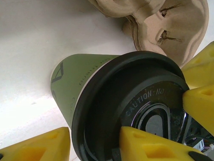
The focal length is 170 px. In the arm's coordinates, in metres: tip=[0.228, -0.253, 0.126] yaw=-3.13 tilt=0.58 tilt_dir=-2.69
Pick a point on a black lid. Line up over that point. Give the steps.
Black lid: pixel (138, 94)
Spot straight below the gripper: (94, 135)
Offset right in the image: about 0.022 m
Offset up in the image: about 0.023 m
Image right, in the arm's axes = (cos(yaw), sin(yaw)) = (cos(-3.13), sin(-3.13)) = (-1.000, -0.012)
Image up, in the arm's axes = (-sin(yaw), cos(yaw)) = (0.012, -1.000)
Move = offset right * image right + offset up * image up = 0.022 * (-1.000, -0.012) + 0.023 * (0.012, -1.000) = (-0.022, -0.023) m
Goal = tip + move = (0.228, -0.253) + (-0.022, -0.023) = (0.206, -0.276) m
Length of the move = sqrt((-0.022)^2 + (-0.023)^2) = 0.032 m
Lined up before the move (within 0.02 m)? 0.032 >= 0.02, so no
